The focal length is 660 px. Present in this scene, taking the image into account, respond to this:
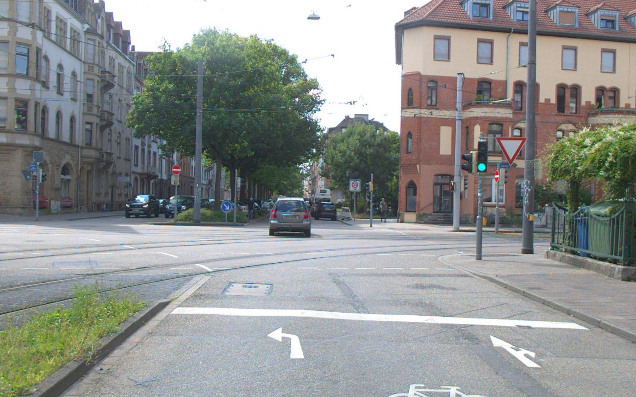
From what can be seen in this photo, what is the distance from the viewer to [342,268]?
15.1 meters

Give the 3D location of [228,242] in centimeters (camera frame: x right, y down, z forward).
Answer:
(-307, 143, 2265)

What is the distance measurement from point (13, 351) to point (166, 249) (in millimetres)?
13025

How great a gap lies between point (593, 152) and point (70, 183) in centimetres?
4875

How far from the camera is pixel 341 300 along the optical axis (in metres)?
10.3

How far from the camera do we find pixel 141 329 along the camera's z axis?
24.9ft

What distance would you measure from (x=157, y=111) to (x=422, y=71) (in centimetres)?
1985

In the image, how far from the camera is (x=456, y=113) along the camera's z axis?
41.7 meters

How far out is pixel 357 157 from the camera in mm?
73751

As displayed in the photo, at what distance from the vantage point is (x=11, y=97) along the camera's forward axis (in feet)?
145

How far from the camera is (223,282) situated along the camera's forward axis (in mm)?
11841

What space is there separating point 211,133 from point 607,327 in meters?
35.5

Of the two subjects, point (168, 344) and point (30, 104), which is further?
point (30, 104)

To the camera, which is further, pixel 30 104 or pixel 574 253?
pixel 30 104

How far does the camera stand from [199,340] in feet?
22.8

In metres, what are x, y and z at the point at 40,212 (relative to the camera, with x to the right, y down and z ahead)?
(-20.27, 0.95, 48.16)

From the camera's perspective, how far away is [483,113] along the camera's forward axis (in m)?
48.8

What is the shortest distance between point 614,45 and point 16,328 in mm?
55298

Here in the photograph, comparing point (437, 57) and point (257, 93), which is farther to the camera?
point (437, 57)

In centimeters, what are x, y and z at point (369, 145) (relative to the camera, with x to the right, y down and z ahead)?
(565, -556, 7221)

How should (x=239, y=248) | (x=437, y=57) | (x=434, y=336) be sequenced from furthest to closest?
1. (x=437, y=57)
2. (x=239, y=248)
3. (x=434, y=336)

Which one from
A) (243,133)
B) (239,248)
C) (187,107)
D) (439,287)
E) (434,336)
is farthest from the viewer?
(243,133)

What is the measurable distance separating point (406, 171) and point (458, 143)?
4.41 meters
